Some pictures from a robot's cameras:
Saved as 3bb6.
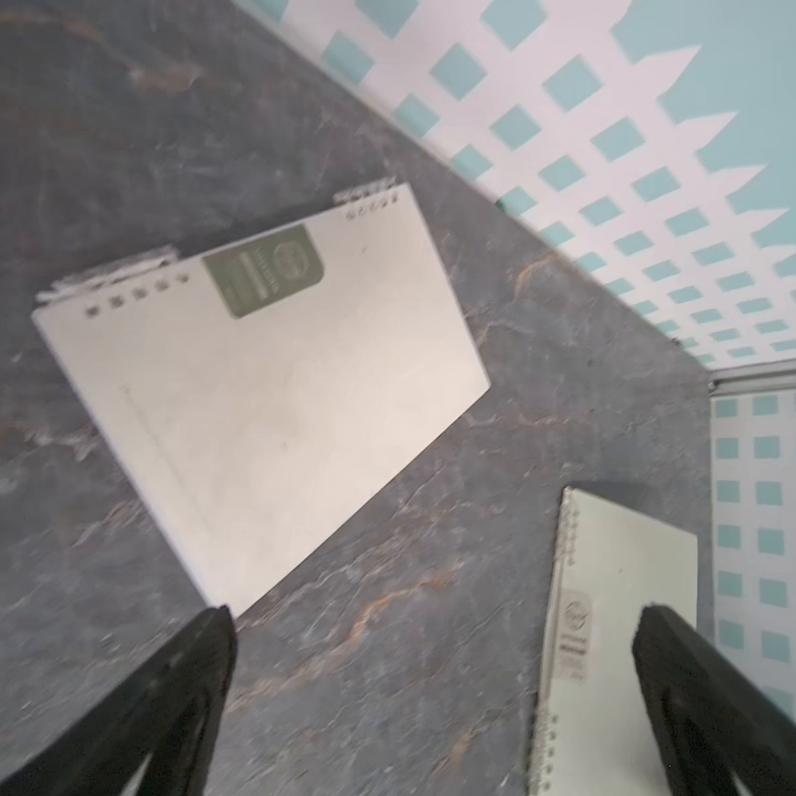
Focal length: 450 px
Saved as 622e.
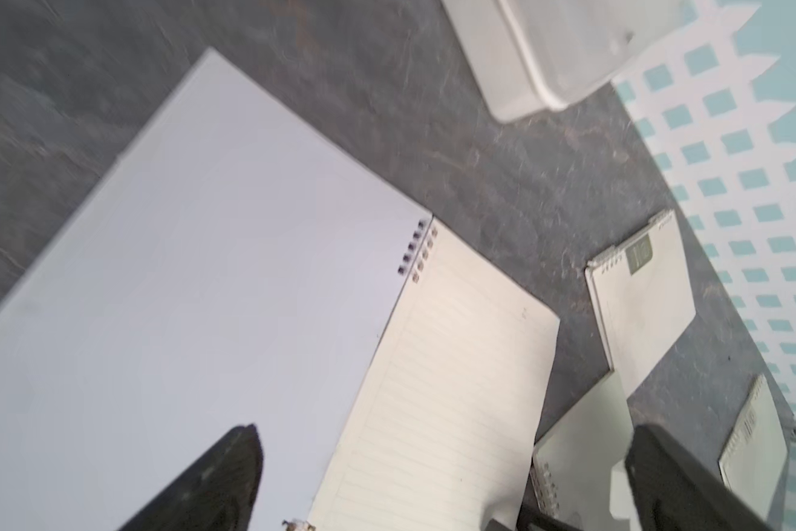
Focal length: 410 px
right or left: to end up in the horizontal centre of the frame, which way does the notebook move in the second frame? right
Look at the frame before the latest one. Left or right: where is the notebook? left
